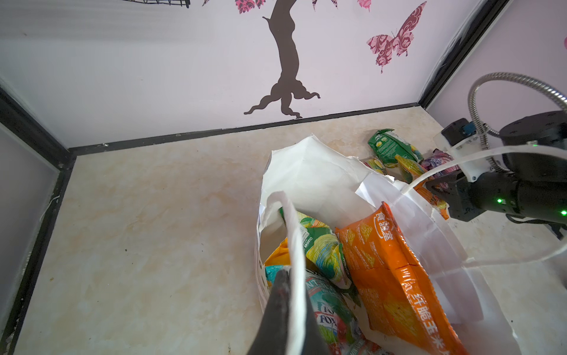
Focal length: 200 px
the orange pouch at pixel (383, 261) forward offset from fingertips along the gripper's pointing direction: 8.4 cm.
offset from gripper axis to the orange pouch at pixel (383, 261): Right 10.4 cm / down 8.6 cm.
